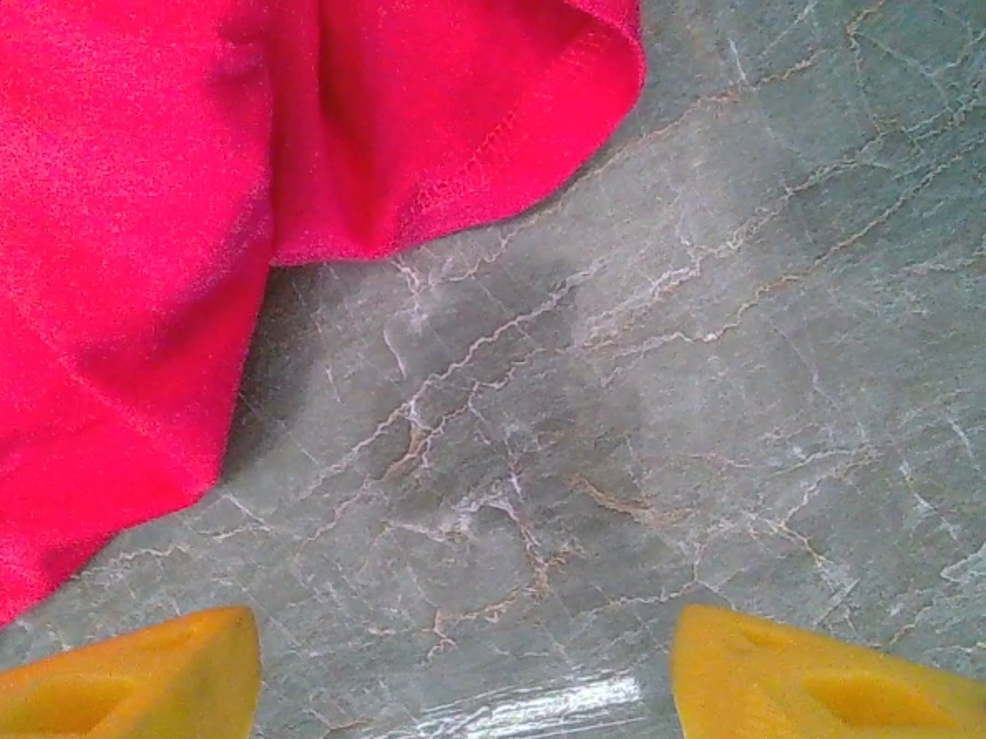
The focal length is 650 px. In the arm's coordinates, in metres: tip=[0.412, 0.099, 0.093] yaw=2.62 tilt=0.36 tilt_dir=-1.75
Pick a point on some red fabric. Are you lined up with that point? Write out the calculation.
Red fabric: pixel (68, 406)
Going straight down, the gripper lands at: (499, 497)
Offset right in the image ≈ -0.105 m
Offset up in the image ≈ 0.024 m
Image right, in the arm's axes = (cos(yaw), sin(yaw)) = (cos(2.62), sin(2.62)) = (-0.867, 0.498)
Image up, in the arm's axes = (-sin(yaw), cos(yaw)) = (-0.498, -0.867)
Move = offset right × image right + offset up × image up = -0.105 × (-0.867, 0.498) + 0.024 × (-0.498, -0.867) = (0.079, -0.073) m
Target = tip + move = (0.412, 0.099) + (0.079, -0.073) = (0.491, 0.026) m
Distance to move = √(0.079² + (-0.073)²) = 0.108 m
Lined up (within 0.02 m)? 0.108 ≥ 0.02, so no
